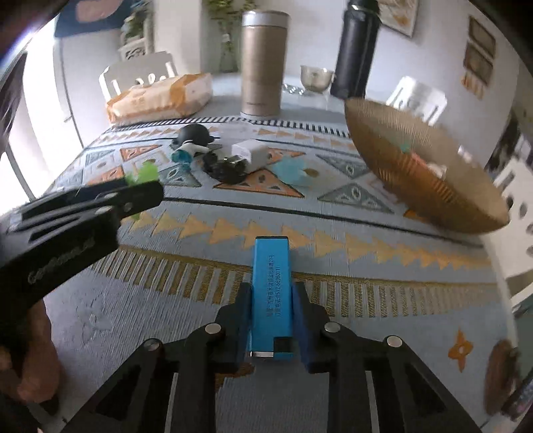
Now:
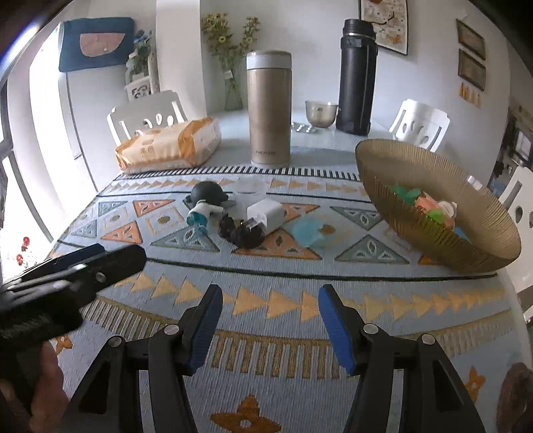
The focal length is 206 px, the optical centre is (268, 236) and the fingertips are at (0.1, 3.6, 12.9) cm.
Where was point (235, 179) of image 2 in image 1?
[223, 127]
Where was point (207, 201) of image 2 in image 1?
[193, 141]
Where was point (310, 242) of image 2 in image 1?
[294, 182]
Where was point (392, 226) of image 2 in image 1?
[379, 177]
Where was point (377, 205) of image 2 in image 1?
[365, 155]
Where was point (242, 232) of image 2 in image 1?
[225, 165]
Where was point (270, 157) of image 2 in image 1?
[260, 109]
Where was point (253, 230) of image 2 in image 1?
[236, 165]
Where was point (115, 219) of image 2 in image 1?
[101, 166]
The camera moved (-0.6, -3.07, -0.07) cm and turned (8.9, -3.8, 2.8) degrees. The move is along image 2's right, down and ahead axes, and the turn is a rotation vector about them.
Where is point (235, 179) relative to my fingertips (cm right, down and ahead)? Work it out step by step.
Same point in image 1: (223, 127)
Lens distortion: too large to triangulate
Depth by eye ~ 30.8 cm
Right of the camera ~ -5.2 cm
Down from the camera ~ -9.0 cm
Offset = (right, down, depth) - fingertips = (-5.2, -9.0, 30.8) - (0.1, 3.6, 12.9) = (-5.3, -12.6, 17.9) cm
Between the fingers? no
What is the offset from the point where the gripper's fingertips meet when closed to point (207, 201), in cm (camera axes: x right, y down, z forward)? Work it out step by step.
Same point in image 1: (193, 141)
Lens distortion: too large to triangulate
Depth by eye ~ 22.7 cm
Right of the camera ~ -7.0 cm
Down from the camera ~ -4.1 cm
Offset = (right, down, depth) - fingertips = (-7.0, -4.1, 22.7) - (0.1, 3.6, 12.9) = (-7.1, -7.7, 9.8) cm
Between the fingers? no
